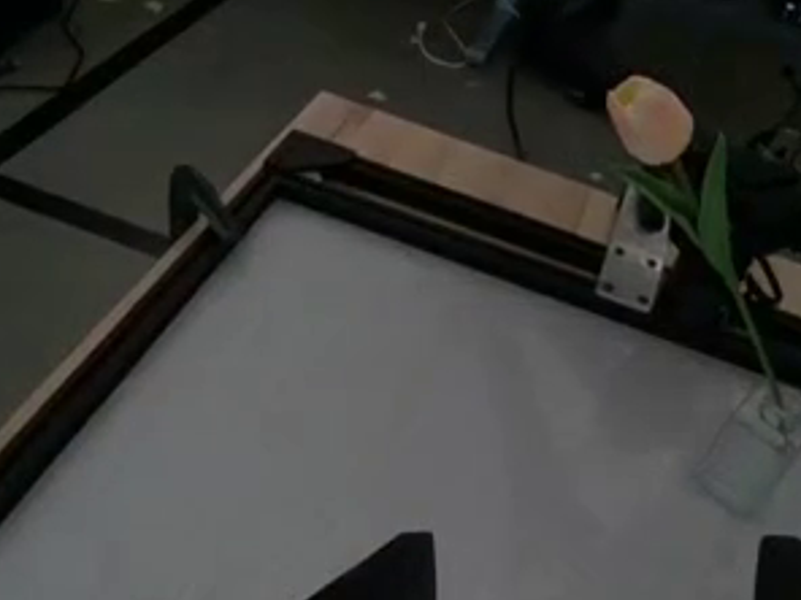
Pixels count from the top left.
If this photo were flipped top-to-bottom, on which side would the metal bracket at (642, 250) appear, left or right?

right

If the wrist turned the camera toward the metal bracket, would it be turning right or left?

right

